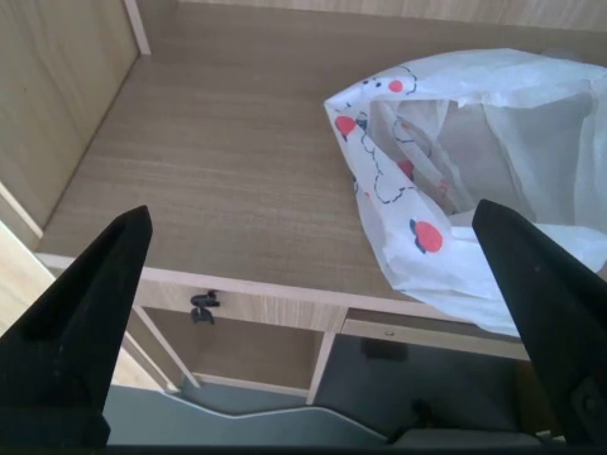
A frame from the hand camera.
Tell me how far into the scene the point at <302, 106> sits, measured from the camera.

53.1cm.

Tell me how far into the scene the point at <243, 191> sits, measured from the camera.

44.6cm.

Tell me how far into the scene the point at <458, 158> sits, measured from the camera.

49.0cm.

Tell me how far into the scene the point at <414, 115> sits, measured from the camera.

51.4cm.

Tell me how far into the scene the point at <565, 218> sits, measured from the camera.

43.1cm.

Tell me how far into the scene the point at <98, 32> sits, measured from the camera.

46.3cm.

How far is the point at <492, 103> from where the picture was taken?

50.4cm.

